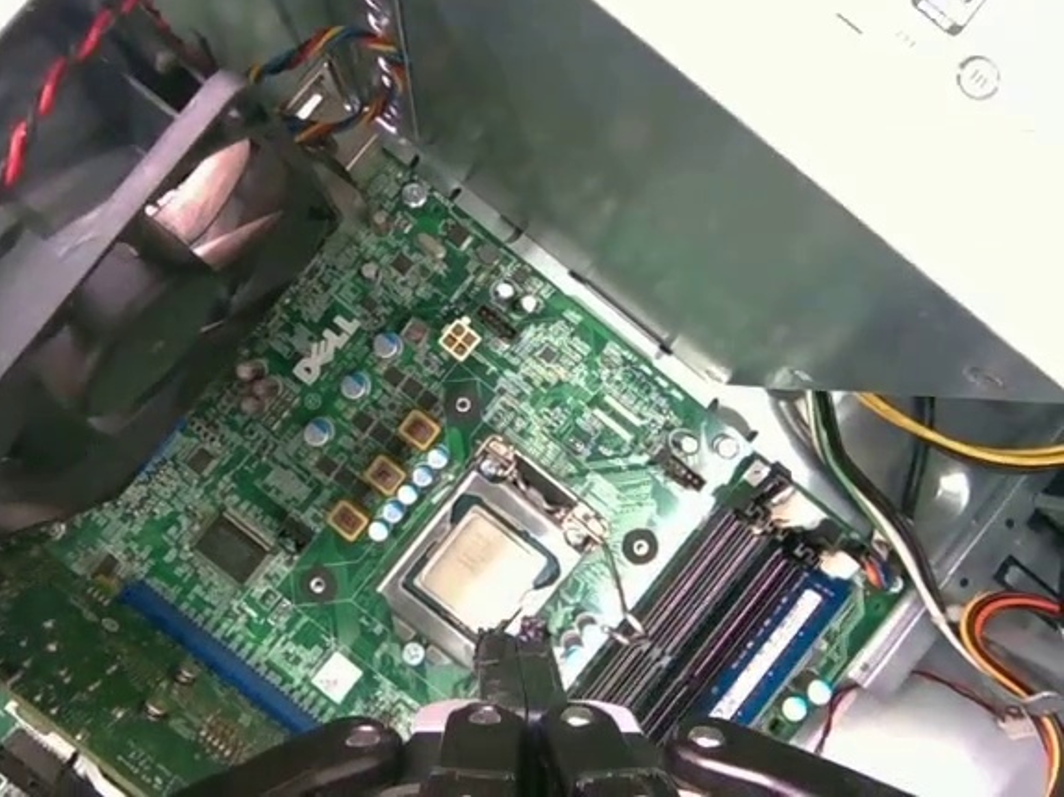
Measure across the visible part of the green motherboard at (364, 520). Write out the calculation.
Physical span ≈ 18.4 cm
Opposite edges: (99, 762), (593, 313)
Span in the image = √((593 − 99)² + (762 − 313)²) = 668 px
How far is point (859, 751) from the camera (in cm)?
25.6
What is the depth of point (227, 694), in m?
0.221
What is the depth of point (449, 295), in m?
0.243
